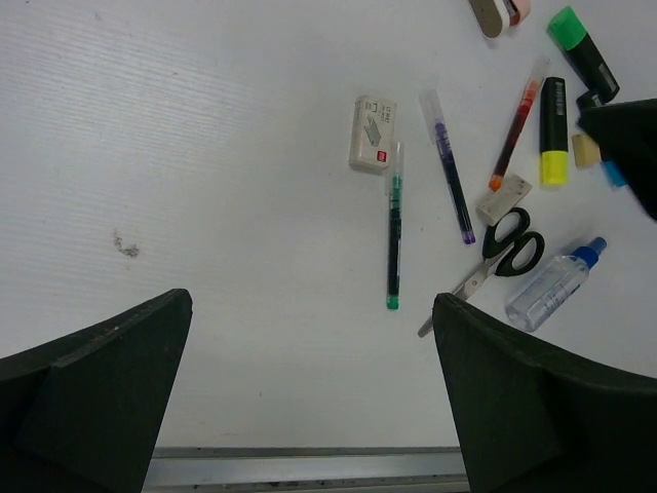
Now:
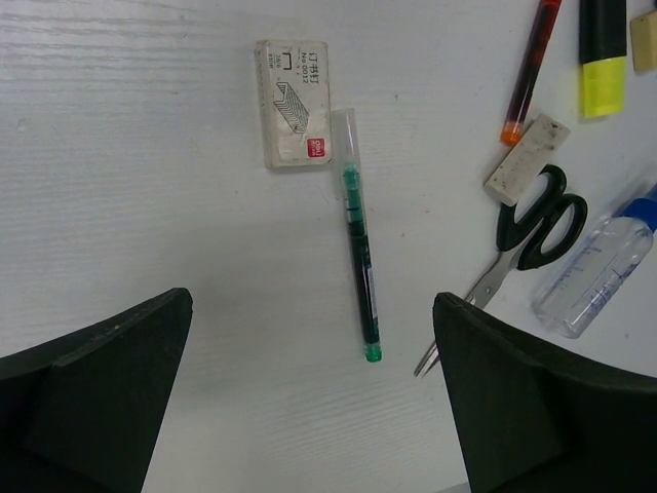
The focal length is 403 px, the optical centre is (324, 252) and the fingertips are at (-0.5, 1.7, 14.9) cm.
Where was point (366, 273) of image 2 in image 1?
[397, 243]
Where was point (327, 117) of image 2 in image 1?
[390, 142]
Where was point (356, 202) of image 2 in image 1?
[397, 197]
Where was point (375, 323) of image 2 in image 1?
[397, 280]
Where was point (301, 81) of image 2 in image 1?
[380, 119]
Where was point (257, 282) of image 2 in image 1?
[328, 233]
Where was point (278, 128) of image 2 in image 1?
[363, 140]
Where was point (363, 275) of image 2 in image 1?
[395, 244]
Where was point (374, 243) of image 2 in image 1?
[404, 228]
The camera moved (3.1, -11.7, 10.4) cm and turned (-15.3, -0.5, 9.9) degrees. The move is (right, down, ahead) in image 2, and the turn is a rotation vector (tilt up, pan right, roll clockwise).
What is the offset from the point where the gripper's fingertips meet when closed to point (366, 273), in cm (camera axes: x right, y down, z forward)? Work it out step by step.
In image 1: (397, 243)
Lens distortion: small
With the camera's turn undone = (397, 243) rotated by (15.3, 0.5, -9.9) degrees = (392, 119)
Disparity in y = 119 − 273 = -154 px
Pixels from centre = 119 − 252 = -133 px
Depth = (focal length × move down − pixels from centre × move ahead) / disparity = (403 × (-11.7) − (-133) × 10.4) / (-154) = (-4715.1 − (-1383.2)) / (-154) = -3331.9 / (-154) = 21.6 cm
Right of the camera = (x − centre x) × depth / focal length = (366 − 324) × 21.6 / 403 = 2.3 cm
Down from the camera = (y − centre y) × depth / focal length = (273 − 252) × 21.6 / 403 = 1.1 cm
Offset = (right, down, depth) − fingertips = (2.3, 1.1, 21.6) − (-0.5, 1.7, 14.9) = (2.8, -0.6, 6.7) cm
Between the fingers? no
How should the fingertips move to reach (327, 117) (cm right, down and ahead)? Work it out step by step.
In image 1: (390, 142)
Lens distortion: small
With the camera's turn undone = (390, 142) rotated by (15.3, 0.5, -9.9) degrees = (370, 2)
Disparity in y = 2 − 117 = -115 px
Pixels from centre = 2 − 252 = -250 px
Depth = (focal length × move down − pixels from centre × move ahead) / disparity = (403 × (-11.7) − (-250) × 10.4) / (-115) = (-4715.1 − (-2600)) / (-115) = -2115.1 / (-115) = 18.4 cm
Right of the camera = (x − centre x) × depth / focal length = (327 − 324) × 18.4 / 403 = 0.1 cm
Down from the camera = (y − centre y) × depth / focal length = (117 − 252) × 18.4 / 403 = -6.2 cm
Offset = (right, down, depth) − fingertips = (0.1, -6.2, 18.4) − (-0.5, 1.7, 14.9) = (0.6, -7.9, 3.5) cm
Between the fingers? no
